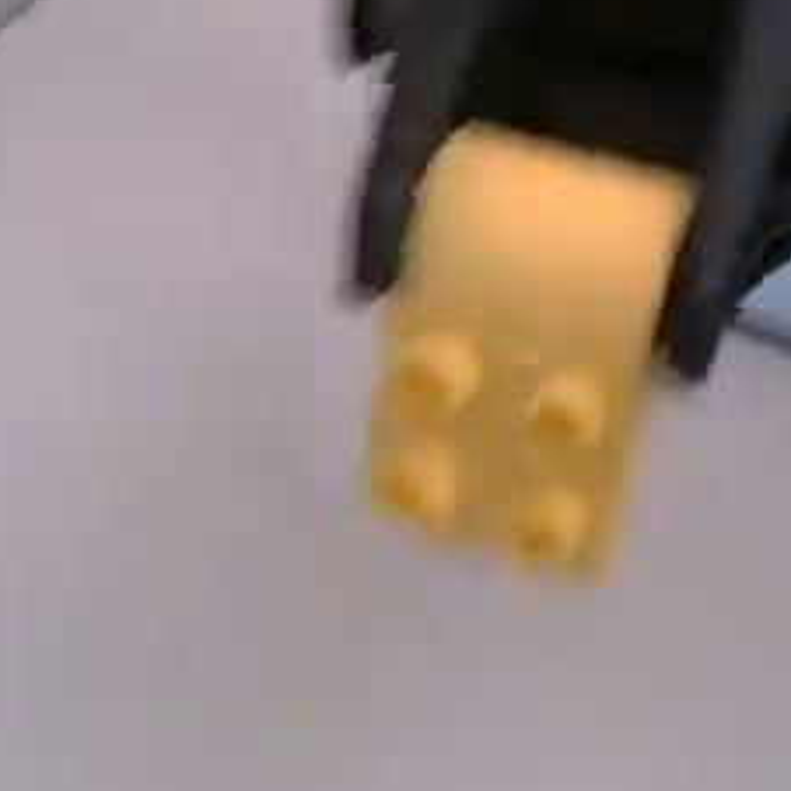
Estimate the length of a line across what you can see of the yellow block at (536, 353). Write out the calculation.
Physical size ≈ 3.1 cm
Endpoints: (387, 322), (650, 377)
Size in the image = √((650 − 387)² + (377 − 322)²) = 269 px
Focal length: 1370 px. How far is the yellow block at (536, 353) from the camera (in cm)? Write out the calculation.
Depth = focal length × physical size ÷ size in the image = 1370 × 3.1 ÷ 269 = 15.8 cm
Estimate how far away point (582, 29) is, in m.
0.223
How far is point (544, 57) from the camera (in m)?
0.224
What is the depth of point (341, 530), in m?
0.451
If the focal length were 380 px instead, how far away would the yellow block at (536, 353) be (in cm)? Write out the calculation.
Depth = focal length × physical size ÷ size in the image = 380 × 3.1 ÷ 269 = 4.4 cm
